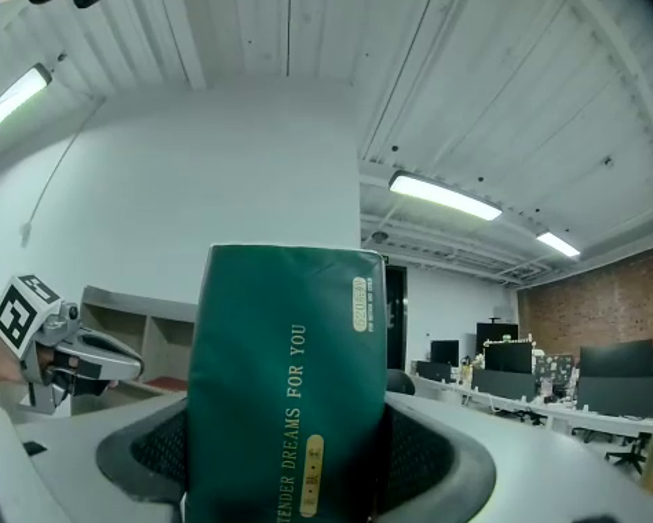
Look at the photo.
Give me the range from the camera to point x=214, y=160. Roughly 0.855 m.
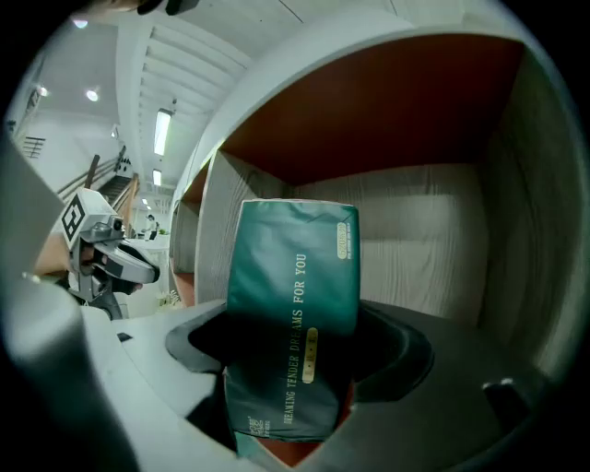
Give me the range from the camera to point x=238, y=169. Roughly 0.155 m.
